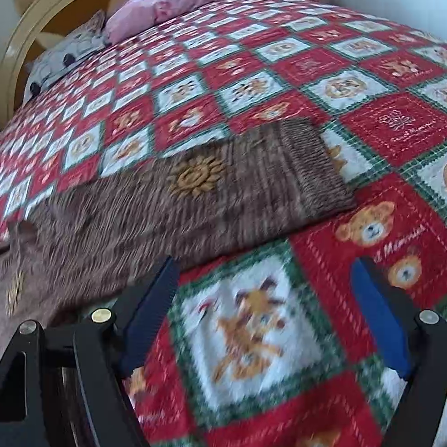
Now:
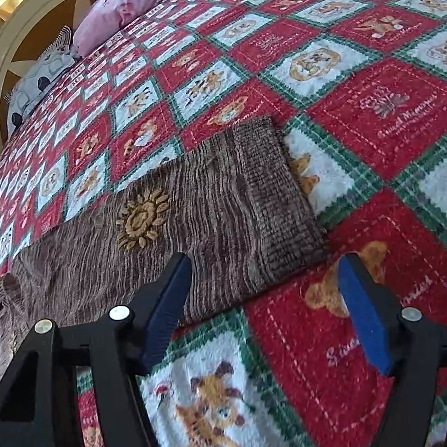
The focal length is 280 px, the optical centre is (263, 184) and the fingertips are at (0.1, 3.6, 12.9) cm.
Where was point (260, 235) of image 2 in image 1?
[304, 190]
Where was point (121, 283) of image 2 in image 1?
[172, 222]
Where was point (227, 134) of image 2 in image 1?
[273, 125]
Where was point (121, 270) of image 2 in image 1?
[173, 212]
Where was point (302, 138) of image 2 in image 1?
[334, 136]
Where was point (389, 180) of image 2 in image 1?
[397, 167]
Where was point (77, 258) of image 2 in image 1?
[120, 204]
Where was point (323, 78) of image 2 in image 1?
[352, 98]
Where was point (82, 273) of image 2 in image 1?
[125, 216]
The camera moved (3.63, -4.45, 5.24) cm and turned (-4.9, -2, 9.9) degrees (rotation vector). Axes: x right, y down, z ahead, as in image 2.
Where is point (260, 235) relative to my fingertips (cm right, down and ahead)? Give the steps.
Match in image 1: (304, 190)
Lens distortion: small
With the camera's turn undone = (304, 190) rotated by (4.9, 2, -9.9) degrees = (312, 158)
Disparity in y = 158 − 235 = -77 px
Pixels from centre = 158 − 184 = -26 px
Depth = (focal length × move down − pixels from centre × move ahead) / disparity = (280 × (-4.45) − (-26) × 5.24) / (-77) = (-1246 − (-136.24)) / (-77) = -1109.76 / (-77) = 14.4 cm
Right of the camera = (x − centre x) × depth / focal length = (260 − 263) × 14.4 / 280 = -0.2 cm
Down from the camera = (y − centre y) × depth / focal length = (235 − 184) × 14.4 / 280 = 2.6 cm
Offset = (right, down, depth) − fingertips = (-0.2, 2.6, 14.4) − (0.1, 3.6, 12.9) = (-0.3, -1.0, 1.5) cm
Between the fingers? no
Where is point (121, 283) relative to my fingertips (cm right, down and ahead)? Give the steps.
Match in image 1: (172, 222)
Lens distortion: too large to triangulate
Depth by eye ≈ 16.3 cm
Right of the camera ≈ -9.6 cm
Down from the camera ≈ 6.7 cm
Offset = (right, down, depth) − fingertips = (-9.6, 6.7, 16.3) − (0.1, 3.6, 12.9) = (-9.7, 3.1, 3.4) cm
Between the fingers? no
